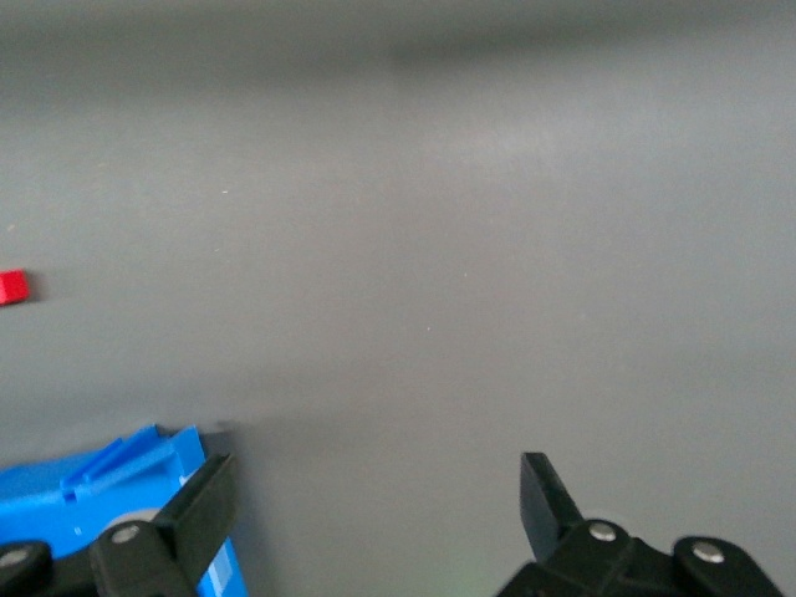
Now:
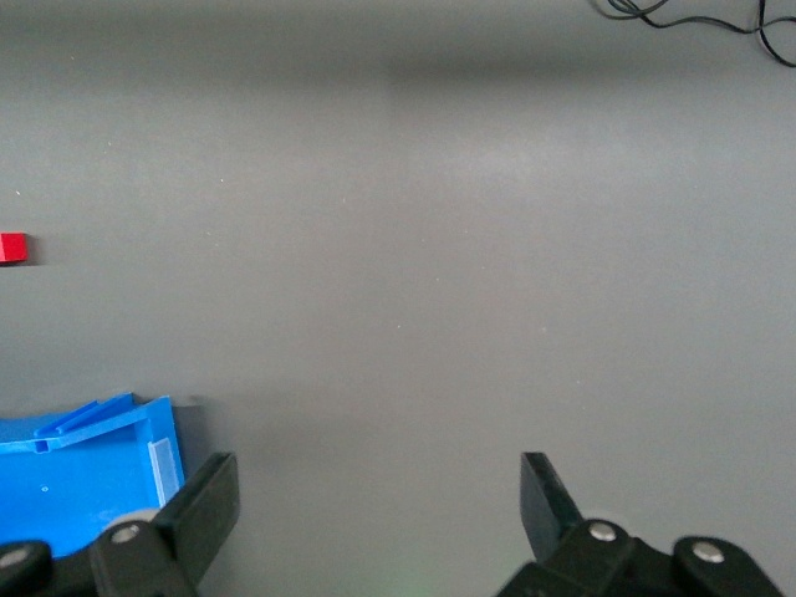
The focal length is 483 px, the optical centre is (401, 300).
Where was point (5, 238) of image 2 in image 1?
[5, 277]
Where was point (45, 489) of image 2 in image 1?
[78, 532]
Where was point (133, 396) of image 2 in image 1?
[158, 428]
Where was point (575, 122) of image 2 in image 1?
[599, 91]
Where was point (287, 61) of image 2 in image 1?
[282, 56]
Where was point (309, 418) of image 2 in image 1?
[343, 433]
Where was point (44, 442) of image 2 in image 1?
[71, 493]
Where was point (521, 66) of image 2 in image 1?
[536, 35]
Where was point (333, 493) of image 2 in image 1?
[376, 507]
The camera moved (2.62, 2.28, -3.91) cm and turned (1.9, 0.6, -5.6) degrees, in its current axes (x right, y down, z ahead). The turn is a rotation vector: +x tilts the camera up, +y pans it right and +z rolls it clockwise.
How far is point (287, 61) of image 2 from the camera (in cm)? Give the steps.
Match in image 1: (282, 56)
Lens distortion: small
With the camera's turn undone = (282, 56) rotated by (-1.9, -0.6, 5.6) degrees = (302, 65)
Disparity in x = 302 - 287 = 15 px
Pixels from centre = 302 - 401 = -99 px
Depth = (focal length * move right - pixels from centre * move ahead) / disparity = (483 * 2.62 - (-99) * (-3.91)) / 15 = (1265.46 - 387.09) / 15 = 878.37 / 15 = 58.6 cm
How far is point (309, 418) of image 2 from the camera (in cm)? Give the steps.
Match in image 1: (343, 433)
Lens distortion: small
With the camera's turn undone = (343, 433) rotated by (-1.9, -0.6, 5.6) degrees = (324, 444)
Disparity in y = 444 - 418 = 26 px
Pixels from centre = 444 - 300 = 144 px
Depth = (focal length * move down - pixels from centre * move ahead) / disparity = (483 * 2.28 - 144 * (-3.91)) / 26 = (1101.24 - (-563.04)) / 26 = 1664.28 / 26 = 64.0 cm
